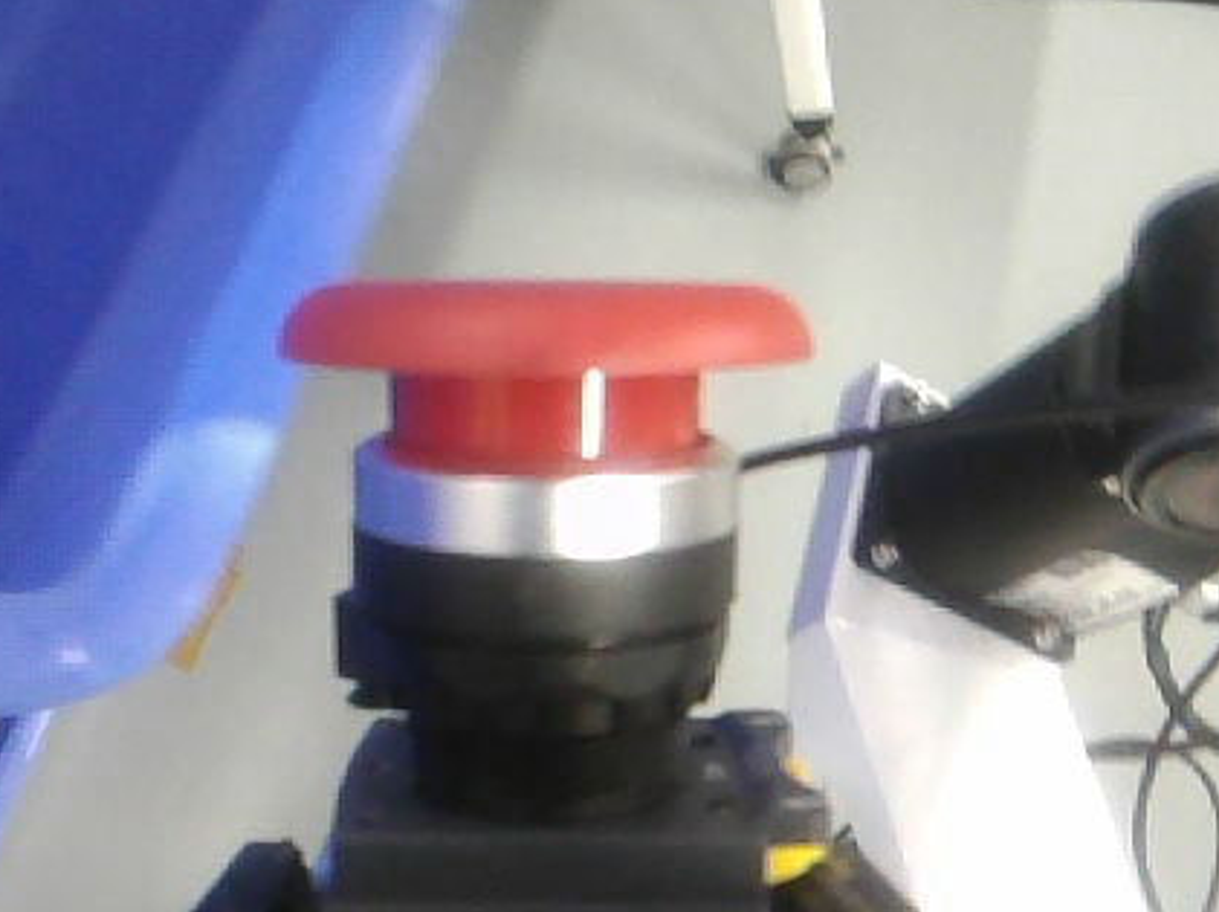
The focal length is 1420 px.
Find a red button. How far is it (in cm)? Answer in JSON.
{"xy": [519, 377], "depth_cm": 9.5}
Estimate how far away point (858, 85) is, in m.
1.590
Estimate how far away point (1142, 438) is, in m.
0.395
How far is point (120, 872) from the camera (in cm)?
102.5
